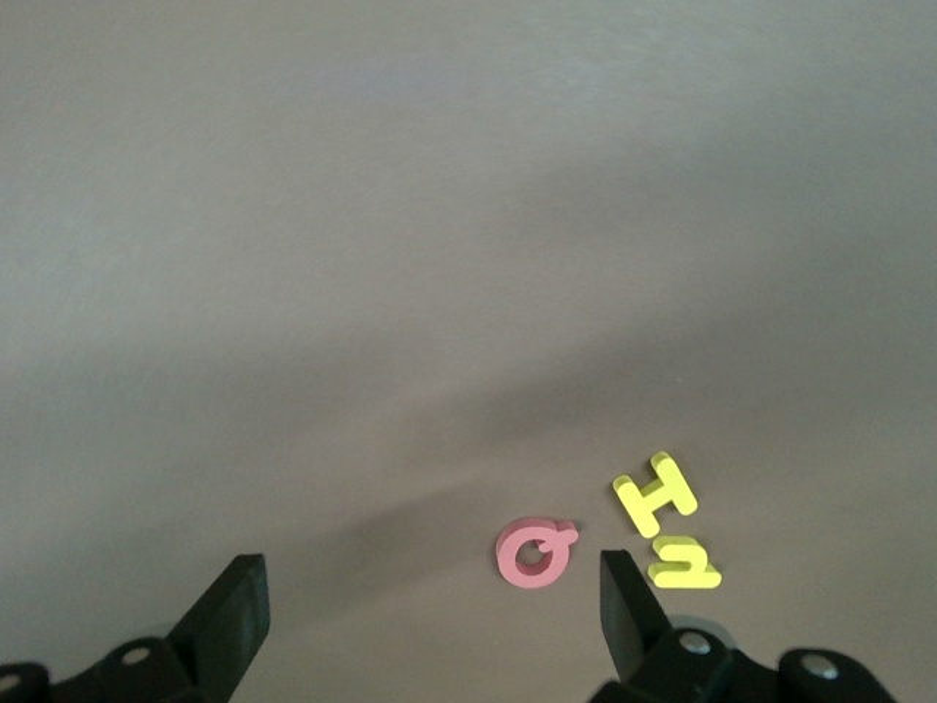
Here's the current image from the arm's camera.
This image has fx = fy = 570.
The pink letter sits 0.25 m from the camera.
Edge to edge, the pink letter spans 0.03 m.
